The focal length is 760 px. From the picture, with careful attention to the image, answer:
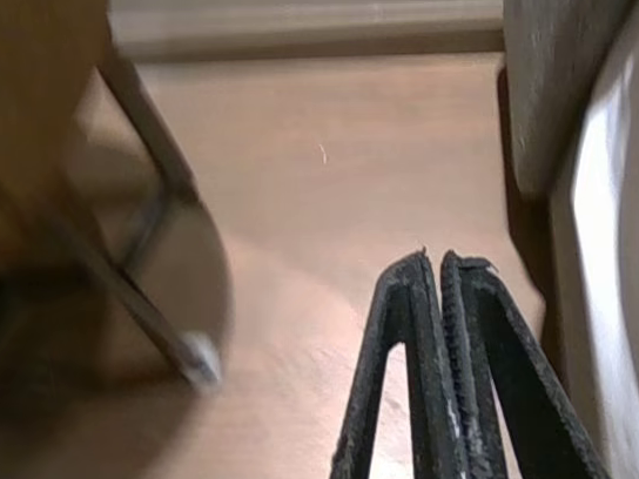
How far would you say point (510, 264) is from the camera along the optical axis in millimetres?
805

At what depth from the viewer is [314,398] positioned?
76.2 cm

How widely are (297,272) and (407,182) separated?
0.528ft

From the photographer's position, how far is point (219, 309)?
2.693ft

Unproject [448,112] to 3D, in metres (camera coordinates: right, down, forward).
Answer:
(0.150, -0.147, 0.887)

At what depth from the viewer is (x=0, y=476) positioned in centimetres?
77.0

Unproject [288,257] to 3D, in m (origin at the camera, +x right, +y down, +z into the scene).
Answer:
(-0.034, 0.022, 0.837)

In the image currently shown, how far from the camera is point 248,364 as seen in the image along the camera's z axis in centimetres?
78.8

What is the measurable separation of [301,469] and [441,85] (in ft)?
1.544

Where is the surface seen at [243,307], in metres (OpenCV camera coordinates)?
(-0.081, 0.074, 0.817)

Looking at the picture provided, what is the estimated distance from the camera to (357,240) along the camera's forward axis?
2.739 feet

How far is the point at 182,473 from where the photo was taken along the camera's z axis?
74.5cm

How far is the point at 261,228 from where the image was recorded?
0.857m

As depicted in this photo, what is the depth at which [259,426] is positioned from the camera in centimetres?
75.6
